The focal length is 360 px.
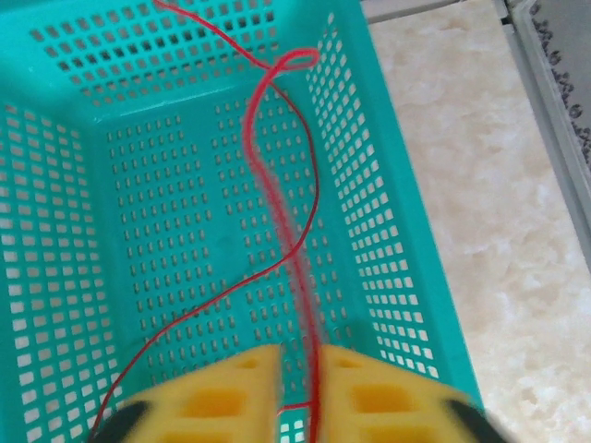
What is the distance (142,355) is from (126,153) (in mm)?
172

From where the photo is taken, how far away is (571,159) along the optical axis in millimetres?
341

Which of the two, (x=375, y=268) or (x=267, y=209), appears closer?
(x=375, y=268)

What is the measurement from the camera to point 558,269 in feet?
0.999

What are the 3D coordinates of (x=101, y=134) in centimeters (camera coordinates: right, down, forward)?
(-17.2, -8.0, 31.8)

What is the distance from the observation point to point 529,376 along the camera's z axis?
0.290 meters

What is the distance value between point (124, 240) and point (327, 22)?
0.233 metres

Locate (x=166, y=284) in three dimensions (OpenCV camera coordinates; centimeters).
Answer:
(-10.7, 4.9, 30.2)

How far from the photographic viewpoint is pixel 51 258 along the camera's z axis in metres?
0.248

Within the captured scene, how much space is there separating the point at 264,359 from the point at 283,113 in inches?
10.69

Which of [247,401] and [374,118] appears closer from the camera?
[247,401]

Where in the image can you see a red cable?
[249, 129]

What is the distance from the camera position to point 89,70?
277 millimetres

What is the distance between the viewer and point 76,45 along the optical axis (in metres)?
0.256

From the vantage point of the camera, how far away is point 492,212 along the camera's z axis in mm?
315

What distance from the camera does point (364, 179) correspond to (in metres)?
0.245

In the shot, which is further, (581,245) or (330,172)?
(581,245)

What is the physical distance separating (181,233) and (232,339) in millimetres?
98
